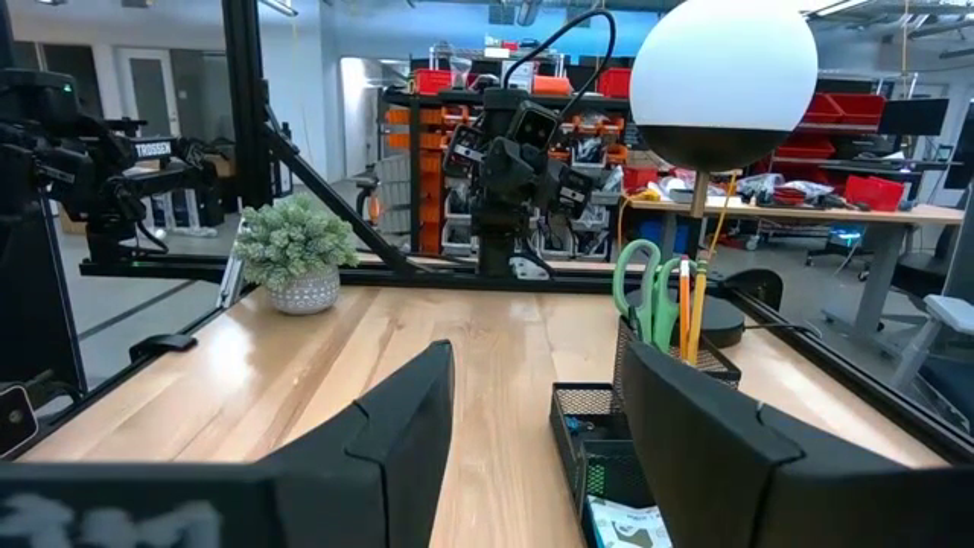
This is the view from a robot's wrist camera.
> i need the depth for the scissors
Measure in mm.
about 401 mm
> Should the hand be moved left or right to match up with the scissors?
right
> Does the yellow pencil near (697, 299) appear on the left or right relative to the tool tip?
right
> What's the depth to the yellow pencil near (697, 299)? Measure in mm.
about 379 mm
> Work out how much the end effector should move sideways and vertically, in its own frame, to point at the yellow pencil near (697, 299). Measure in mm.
149 mm to the right, 93 mm down
